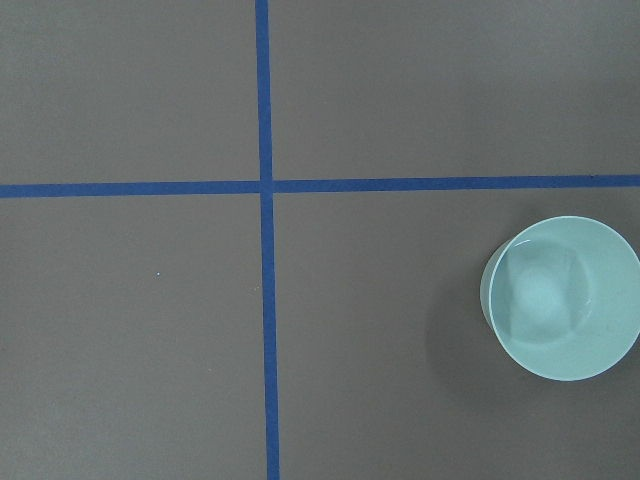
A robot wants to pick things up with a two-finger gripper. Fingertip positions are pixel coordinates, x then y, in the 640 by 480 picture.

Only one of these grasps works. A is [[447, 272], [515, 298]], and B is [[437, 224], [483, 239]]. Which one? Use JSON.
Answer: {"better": "A", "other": "finger_hits_object"}

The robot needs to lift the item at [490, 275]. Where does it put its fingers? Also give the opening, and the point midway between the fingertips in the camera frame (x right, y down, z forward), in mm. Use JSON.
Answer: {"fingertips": [[466, 261], [502, 271]], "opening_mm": 29, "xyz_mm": [129, 19, 365]}

